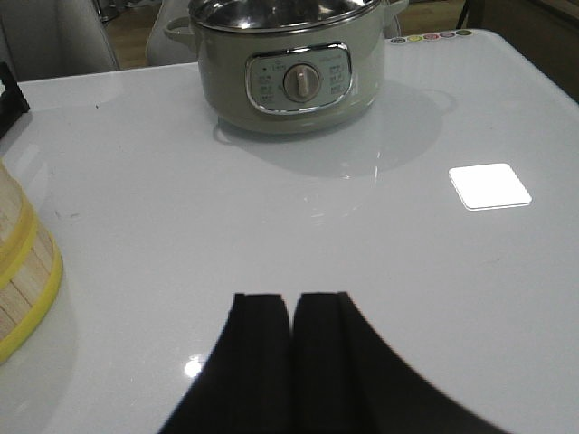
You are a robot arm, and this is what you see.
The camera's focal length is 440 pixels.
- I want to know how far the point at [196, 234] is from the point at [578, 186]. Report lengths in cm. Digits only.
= 38.3
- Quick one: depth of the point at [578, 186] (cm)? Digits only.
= 44.8
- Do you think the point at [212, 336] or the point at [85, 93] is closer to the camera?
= point at [212, 336]
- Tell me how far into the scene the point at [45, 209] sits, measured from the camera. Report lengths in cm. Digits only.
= 50.2
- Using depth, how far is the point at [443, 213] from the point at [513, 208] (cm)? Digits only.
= 6.7
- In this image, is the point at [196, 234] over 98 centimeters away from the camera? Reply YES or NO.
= NO
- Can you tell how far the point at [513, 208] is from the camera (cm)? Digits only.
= 43.1
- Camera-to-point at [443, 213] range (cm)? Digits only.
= 43.0
